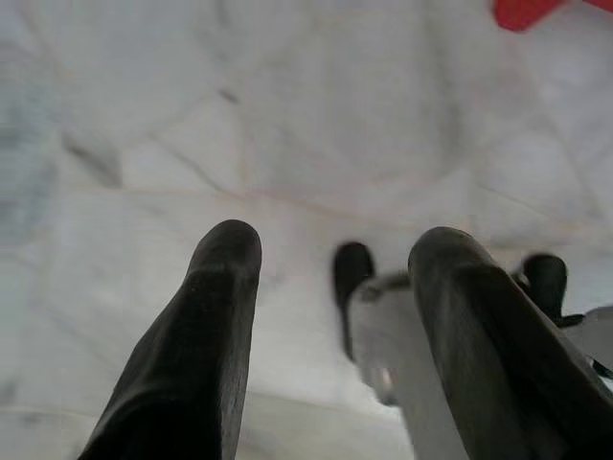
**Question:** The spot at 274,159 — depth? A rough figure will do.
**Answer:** Close to 65 cm.

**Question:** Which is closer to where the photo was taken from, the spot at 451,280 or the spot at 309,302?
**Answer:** The spot at 451,280, I think.

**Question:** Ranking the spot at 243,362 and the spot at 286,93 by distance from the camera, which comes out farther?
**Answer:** I'd go with the spot at 286,93.

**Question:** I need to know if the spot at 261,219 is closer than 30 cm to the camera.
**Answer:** No

